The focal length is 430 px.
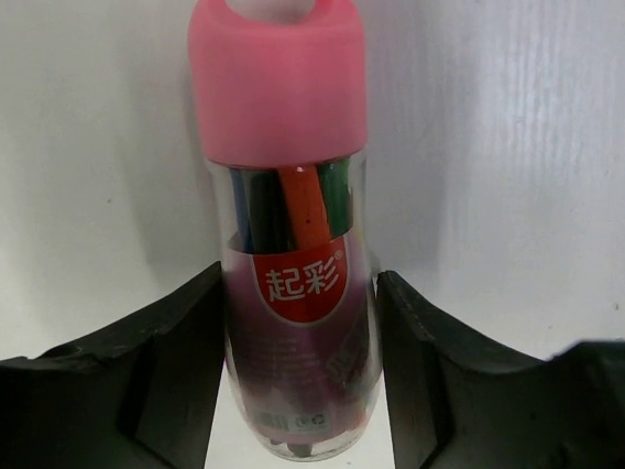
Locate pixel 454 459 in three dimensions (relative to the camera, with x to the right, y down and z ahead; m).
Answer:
(0.022, 0.035, 0.068)

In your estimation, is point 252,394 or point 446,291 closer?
point 252,394

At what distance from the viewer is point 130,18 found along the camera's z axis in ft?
0.390

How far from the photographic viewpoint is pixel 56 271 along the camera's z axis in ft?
0.510

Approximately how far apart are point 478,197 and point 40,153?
0.142 meters

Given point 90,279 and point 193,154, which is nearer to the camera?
point 193,154

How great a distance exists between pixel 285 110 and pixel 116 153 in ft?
0.216

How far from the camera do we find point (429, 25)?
0.119 m

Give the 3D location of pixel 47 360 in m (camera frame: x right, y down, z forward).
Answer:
(-0.042, 0.020, 0.070)

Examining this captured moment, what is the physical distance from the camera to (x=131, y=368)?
0.074m

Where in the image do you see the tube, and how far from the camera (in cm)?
(283, 82), 9.9 cm

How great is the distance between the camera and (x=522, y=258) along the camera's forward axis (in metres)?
0.153

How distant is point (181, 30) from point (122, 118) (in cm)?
3.2

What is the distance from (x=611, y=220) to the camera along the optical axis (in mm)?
146

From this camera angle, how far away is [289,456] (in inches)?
5.23

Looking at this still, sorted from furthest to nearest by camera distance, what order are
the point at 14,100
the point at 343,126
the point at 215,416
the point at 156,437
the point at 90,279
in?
the point at 215,416 → the point at 90,279 → the point at 14,100 → the point at 343,126 → the point at 156,437

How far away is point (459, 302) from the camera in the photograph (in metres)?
0.161

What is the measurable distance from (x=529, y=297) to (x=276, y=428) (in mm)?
104
